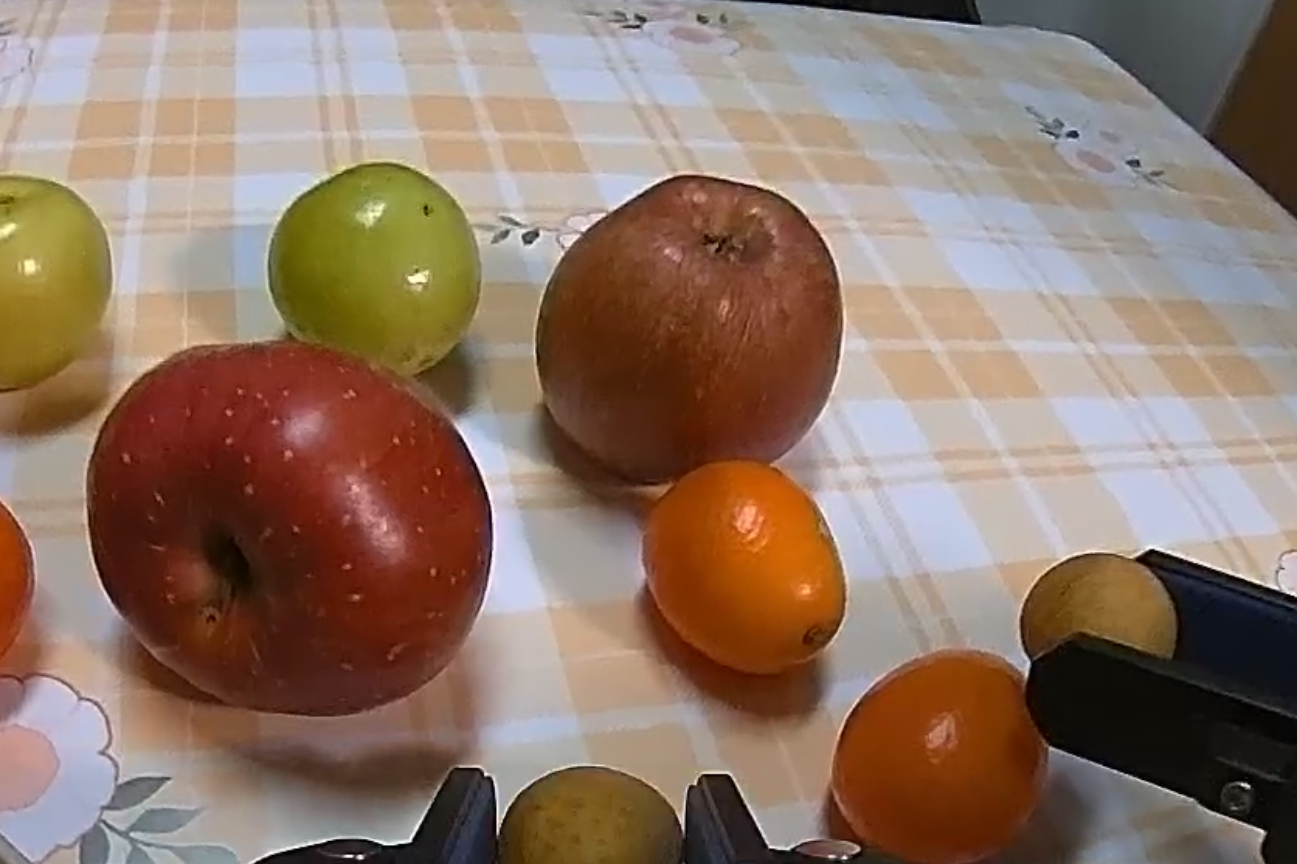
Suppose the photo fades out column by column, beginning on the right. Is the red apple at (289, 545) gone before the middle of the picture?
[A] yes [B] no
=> [B] no
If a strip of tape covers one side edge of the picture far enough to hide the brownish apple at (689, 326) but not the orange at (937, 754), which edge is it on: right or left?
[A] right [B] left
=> [B] left
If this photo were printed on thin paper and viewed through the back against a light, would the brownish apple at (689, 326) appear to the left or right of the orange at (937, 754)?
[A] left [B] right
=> [B] right
